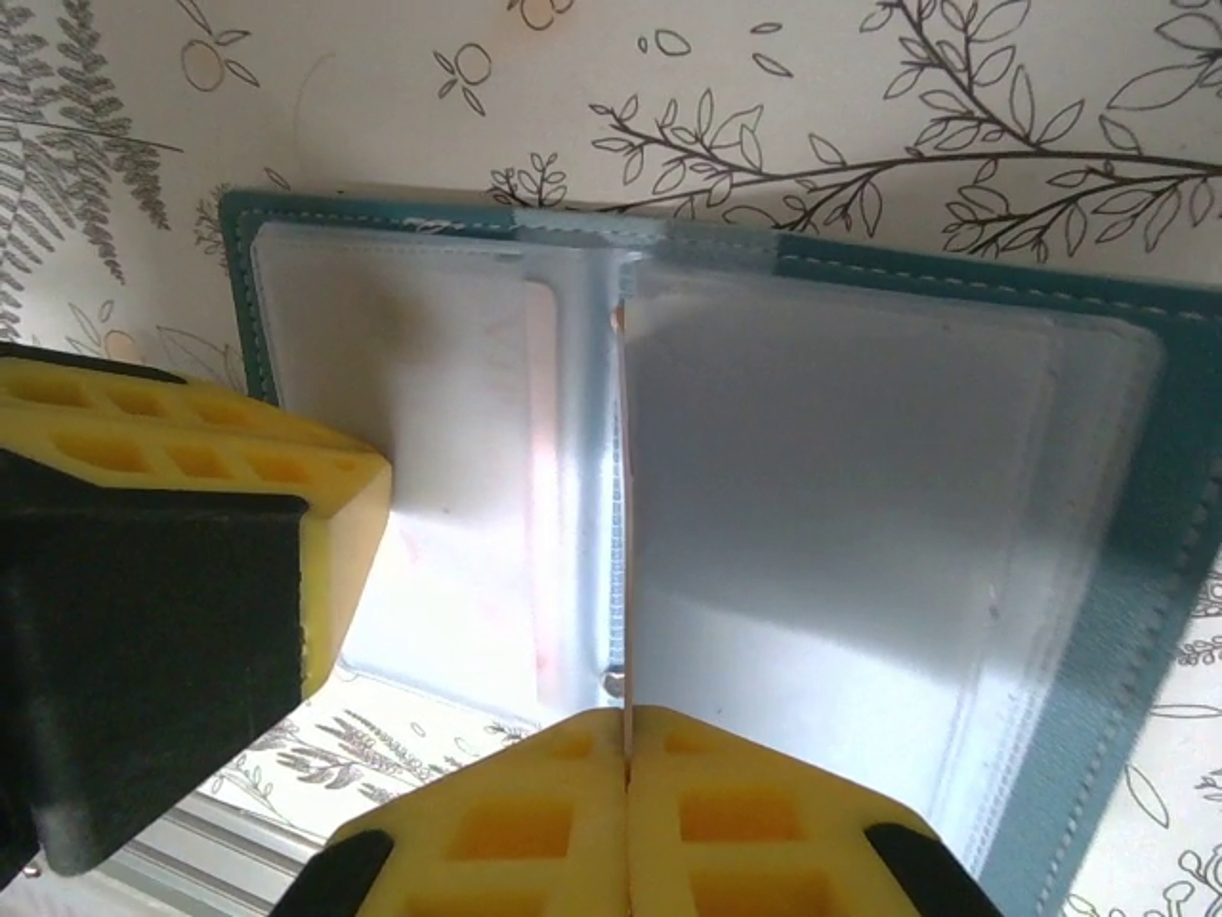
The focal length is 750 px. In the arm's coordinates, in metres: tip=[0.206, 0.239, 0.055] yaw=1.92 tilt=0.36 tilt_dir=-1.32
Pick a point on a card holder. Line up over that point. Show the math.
Card holder: pixel (1127, 631)
Where the gripper would land: (708, 568)
Offset right in the image ≈ 0.065 m
Offset up in the image ≈ 0.000 m
Image right, in the arm's axes = (cos(yaw), sin(yaw)) = (cos(1.92), sin(1.92)) = (-0.342, 0.940)
Image up, in the arm's axes = (-sin(yaw), cos(yaw)) = (-0.940, -0.342)
Move = offset right · image right + offset up · image up = 0.065 · (-0.342, 0.940) + 0.000 · (-0.940, -0.342) = (-0.022, 0.061) m
Target = tip + move = (0.206, 0.239) + (-0.022, 0.061) = (0.184, 0.300) m
Length of the move = √((-0.022)² + 0.061²) = 0.065 m
Lined up already (within 0.02 m)? 0.065 ≥ 0.02, so no
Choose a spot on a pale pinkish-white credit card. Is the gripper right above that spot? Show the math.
Pale pinkish-white credit card: pixel (627, 516)
Where the gripper would land: (708, 568)
Offset right in the image ≈ -0.015 m
Offset up in the image ≈ 0.010 m
Image right, in the arm's axes = (cos(yaw), sin(yaw)) = (cos(1.92), sin(1.92)) = (-0.342, 0.940)
Image up, in the arm's axes = (-sin(yaw), cos(yaw)) = (-0.940, -0.342)
Move = offset right · image right + offset up · image up = -0.015 · (-0.342, 0.940) + 0.010 · (-0.940, -0.342) = (-0.004, -0.018) m
Target = tip + move = (0.206, 0.239) + (-0.004, -0.018) = (0.202, 0.221) m
Length of the move = √((-0.004)² + (-0.018)²) = 0.018 m
Lined up (within 0.02 m)? 0.018 < 0.02, so yes
